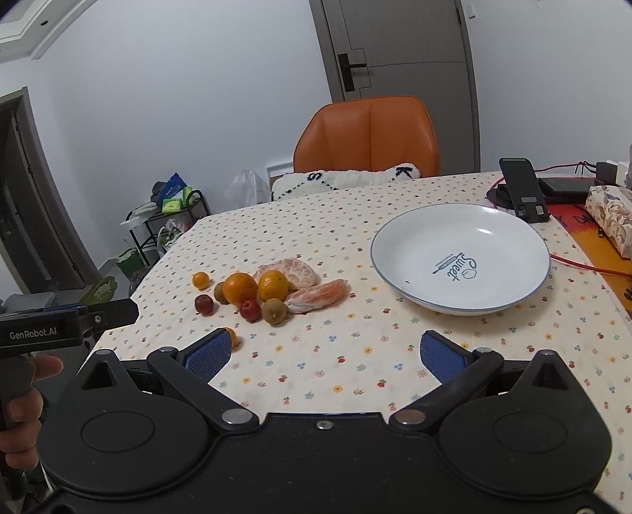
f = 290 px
depth of the spot at (x=434, y=313): 28.3 cm
the spot at (x=401, y=28) camera range: 127.3 cm
the spot at (x=401, y=28) to the spot at (x=142, y=299) dist: 181.0 cm
